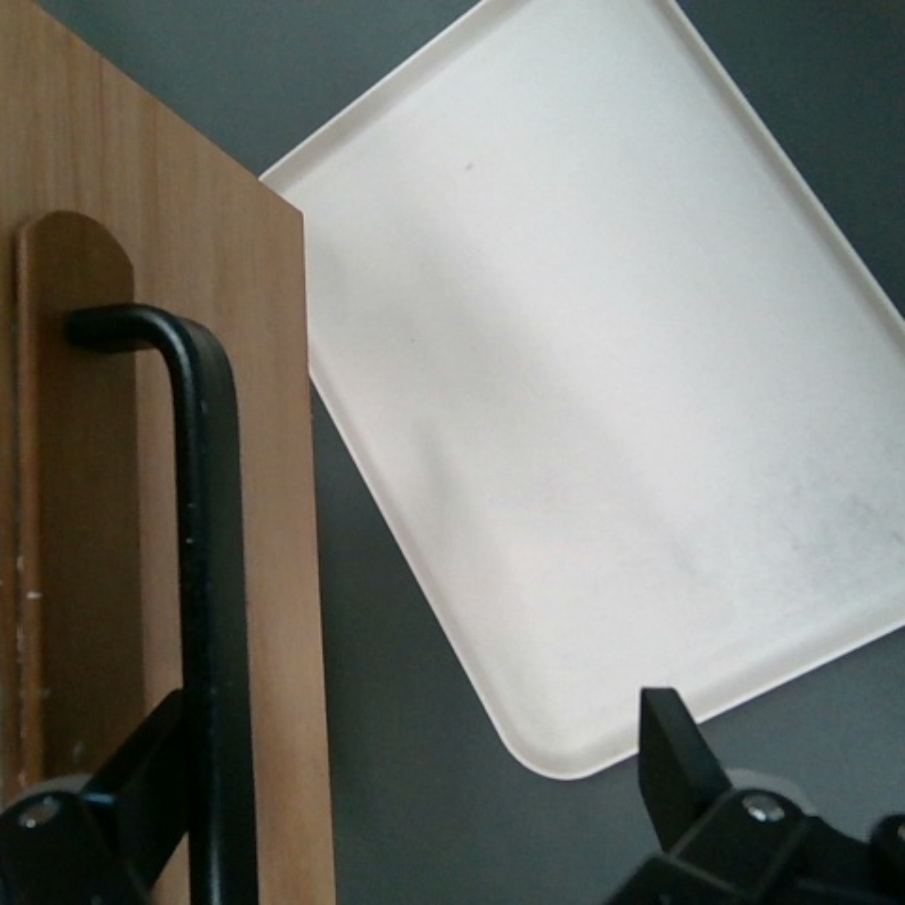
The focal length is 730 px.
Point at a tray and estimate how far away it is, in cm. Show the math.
Location: (662, 451)
Opposite edges: (372, 488), (842, 236)
Size in pixels = sqrt((842 - 372)^2 + (488 - 236)^2) = 533 px
True size: about 27.0 cm
Distance = focal length * true size / size in pixels = 730 * 27.0 / 533 = 37.0 cm
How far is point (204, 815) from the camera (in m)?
0.13
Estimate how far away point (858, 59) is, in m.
0.34
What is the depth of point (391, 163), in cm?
41.6
